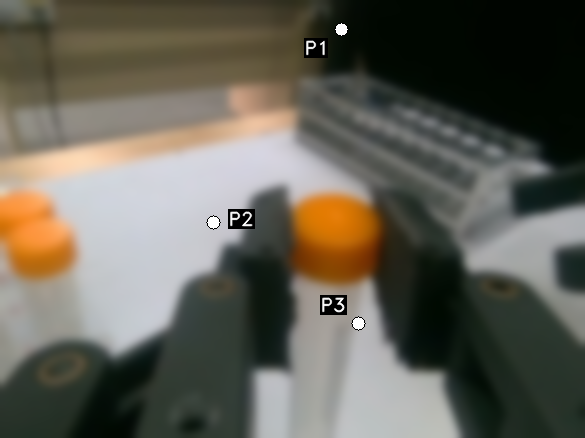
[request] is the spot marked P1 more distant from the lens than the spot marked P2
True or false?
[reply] True.
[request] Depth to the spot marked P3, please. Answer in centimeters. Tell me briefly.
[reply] Estimated at 28.8 centimetres.
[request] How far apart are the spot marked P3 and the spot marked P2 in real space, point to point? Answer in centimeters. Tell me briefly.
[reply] They're about 15.3 centimetres apart.
